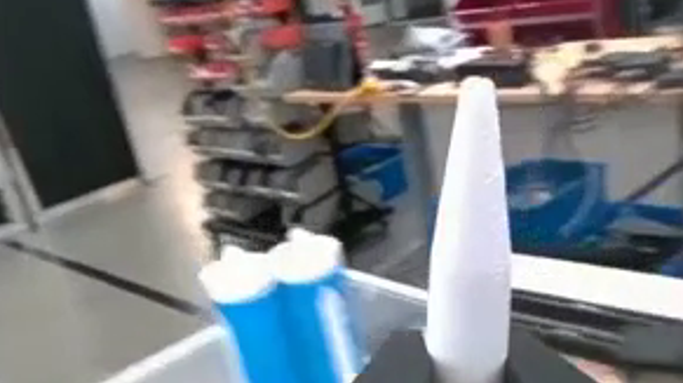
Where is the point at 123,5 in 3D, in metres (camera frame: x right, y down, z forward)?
(-1.404, -1.193, 5.113)

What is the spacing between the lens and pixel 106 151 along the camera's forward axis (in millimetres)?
4913

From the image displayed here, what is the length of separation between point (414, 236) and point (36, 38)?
2718 mm

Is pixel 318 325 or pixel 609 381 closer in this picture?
pixel 318 325

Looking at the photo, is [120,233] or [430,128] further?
[120,233]

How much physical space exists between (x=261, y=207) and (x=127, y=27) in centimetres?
224.4

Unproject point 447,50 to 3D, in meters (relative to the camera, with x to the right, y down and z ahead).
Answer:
(0.404, -0.530, 2.899)

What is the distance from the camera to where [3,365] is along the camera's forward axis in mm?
2976

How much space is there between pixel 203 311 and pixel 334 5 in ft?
4.36

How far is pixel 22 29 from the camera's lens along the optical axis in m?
4.57

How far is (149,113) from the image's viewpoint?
5.15m

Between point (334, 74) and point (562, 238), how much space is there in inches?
40.24

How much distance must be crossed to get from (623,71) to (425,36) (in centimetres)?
127.3

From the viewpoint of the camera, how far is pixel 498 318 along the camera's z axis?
9.7cm

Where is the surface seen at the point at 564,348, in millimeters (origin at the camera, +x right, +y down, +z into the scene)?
(223, 157, 737)

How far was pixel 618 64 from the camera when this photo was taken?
216.2 centimetres

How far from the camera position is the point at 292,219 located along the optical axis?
128.54 inches

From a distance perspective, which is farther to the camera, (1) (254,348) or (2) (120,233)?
(2) (120,233)

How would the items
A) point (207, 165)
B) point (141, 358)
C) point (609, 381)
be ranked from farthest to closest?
1. point (207, 165)
2. point (141, 358)
3. point (609, 381)

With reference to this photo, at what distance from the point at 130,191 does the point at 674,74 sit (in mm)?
3884

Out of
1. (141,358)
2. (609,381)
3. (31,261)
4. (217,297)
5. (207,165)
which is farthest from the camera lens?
(31,261)

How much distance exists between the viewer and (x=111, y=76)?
4.93m

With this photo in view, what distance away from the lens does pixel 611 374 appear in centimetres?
68.4
